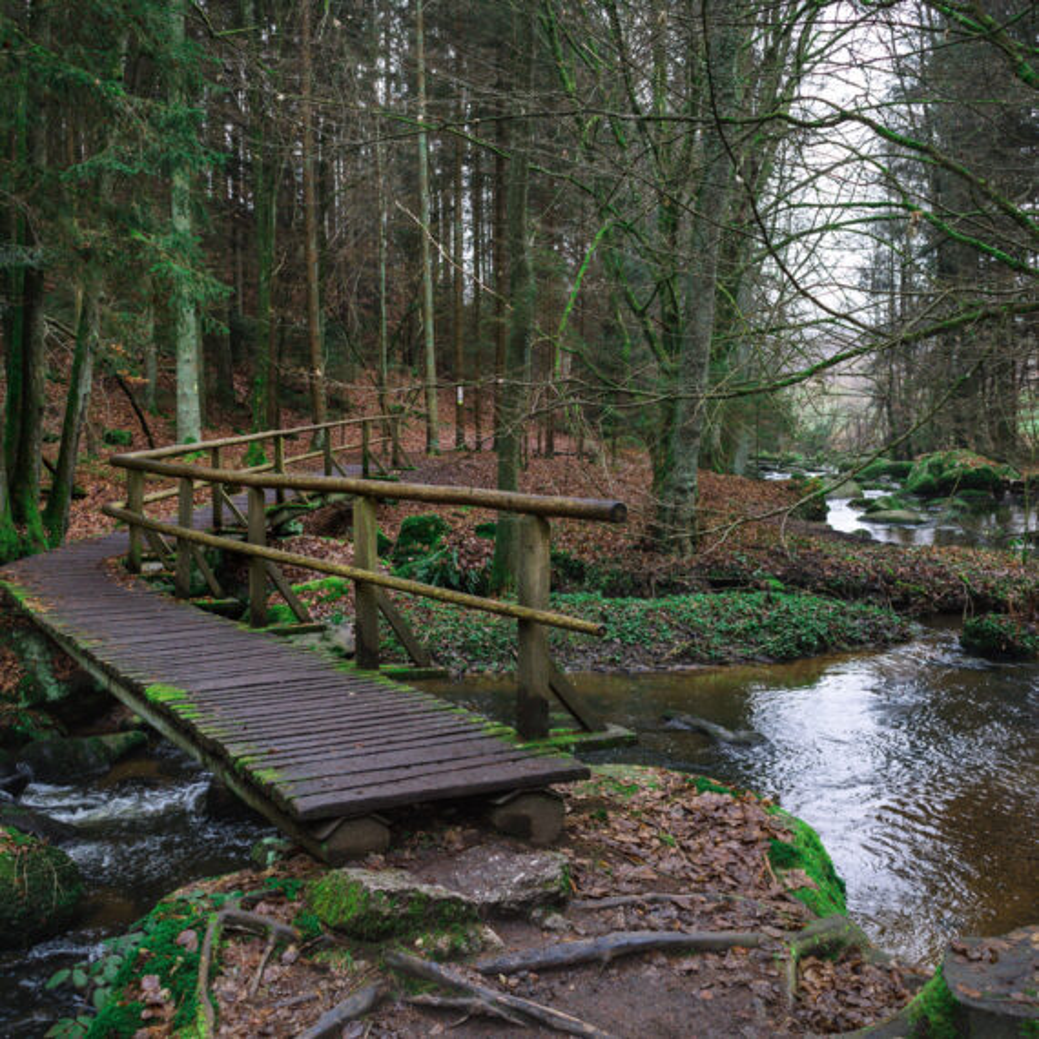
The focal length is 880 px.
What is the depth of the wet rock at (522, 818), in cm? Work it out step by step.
Endpoints: (489, 818), (565, 818)
True size ≈ 36.8 cm
Size in the image = 565 − 489 = 76 px
Depth = focal length × true size ÷ size in the image = 880 × 36.8 ÷ 76 = 426.1 cm
